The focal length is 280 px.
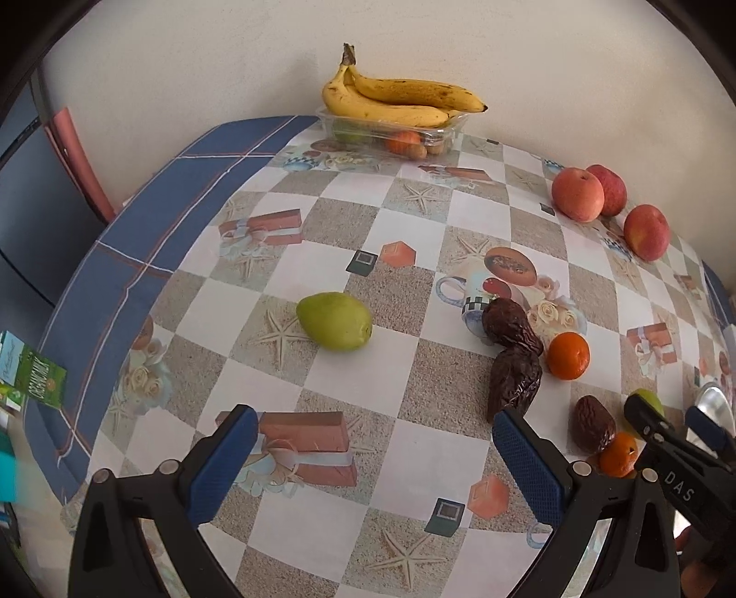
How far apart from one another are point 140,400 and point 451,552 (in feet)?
0.838

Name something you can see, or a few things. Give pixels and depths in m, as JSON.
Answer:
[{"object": "green pear-like fruit", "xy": [335, 321], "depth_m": 0.167}]

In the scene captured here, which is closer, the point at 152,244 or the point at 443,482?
the point at 443,482

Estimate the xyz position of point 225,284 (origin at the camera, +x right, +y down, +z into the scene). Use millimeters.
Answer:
(-127, -34, 219)

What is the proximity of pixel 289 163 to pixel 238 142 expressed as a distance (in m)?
0.160

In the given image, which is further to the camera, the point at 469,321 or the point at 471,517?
the point at 469,321

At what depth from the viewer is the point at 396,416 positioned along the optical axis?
17.1 centimetres

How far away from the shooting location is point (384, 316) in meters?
0.204

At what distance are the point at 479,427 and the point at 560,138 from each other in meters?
0.434

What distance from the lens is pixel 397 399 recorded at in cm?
17.6

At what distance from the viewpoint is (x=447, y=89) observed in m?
0.238

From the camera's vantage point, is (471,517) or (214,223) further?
(214,223)

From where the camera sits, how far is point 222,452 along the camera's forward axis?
75 millimetres

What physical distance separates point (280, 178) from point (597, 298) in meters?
0.364

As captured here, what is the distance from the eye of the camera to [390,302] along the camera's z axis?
0.687ft

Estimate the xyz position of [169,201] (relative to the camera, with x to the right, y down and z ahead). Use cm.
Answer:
(-28.5, -17.2, 29.2)

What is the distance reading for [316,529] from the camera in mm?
136

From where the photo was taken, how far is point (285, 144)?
1.107ft
